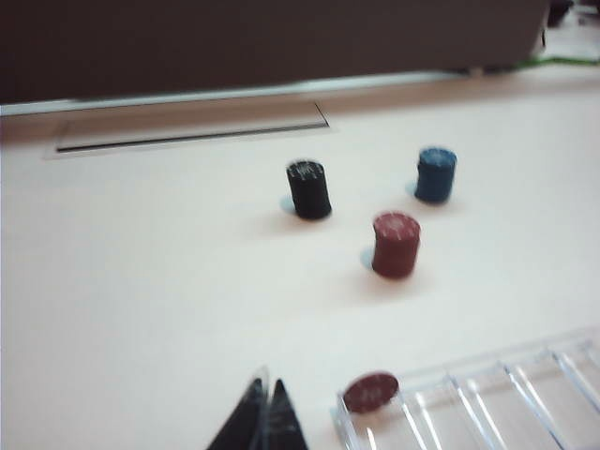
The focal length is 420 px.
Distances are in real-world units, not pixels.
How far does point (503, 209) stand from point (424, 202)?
86 millimetres

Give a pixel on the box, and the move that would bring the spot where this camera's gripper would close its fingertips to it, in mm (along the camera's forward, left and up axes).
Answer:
(525,390), offset (207, -163, -78)

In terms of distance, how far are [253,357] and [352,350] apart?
0.248 feet

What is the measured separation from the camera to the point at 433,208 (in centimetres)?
47.4

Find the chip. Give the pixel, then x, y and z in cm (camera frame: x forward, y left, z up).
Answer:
(370, 392), at (27.4, -4.0, -10.7)

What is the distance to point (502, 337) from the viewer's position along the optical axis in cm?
33.7

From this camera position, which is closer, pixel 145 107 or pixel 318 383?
pixel 318 383

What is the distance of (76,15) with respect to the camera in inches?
22.95

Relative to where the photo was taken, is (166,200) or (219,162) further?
(219,162)

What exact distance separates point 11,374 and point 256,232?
0.231m

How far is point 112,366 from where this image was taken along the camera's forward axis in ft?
1.045

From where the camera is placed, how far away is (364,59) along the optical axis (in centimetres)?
71.5

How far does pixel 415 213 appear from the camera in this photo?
0.466 m

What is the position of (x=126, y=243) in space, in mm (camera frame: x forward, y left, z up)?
(427, 182, -17)

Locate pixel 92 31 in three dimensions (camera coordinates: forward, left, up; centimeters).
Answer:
(60.1, 30.3, 27.4)

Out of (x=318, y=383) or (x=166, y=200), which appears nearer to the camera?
(x=318, y=383)

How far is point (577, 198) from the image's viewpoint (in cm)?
48.9

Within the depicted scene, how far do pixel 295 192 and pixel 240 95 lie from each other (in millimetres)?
361

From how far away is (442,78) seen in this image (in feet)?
2.600
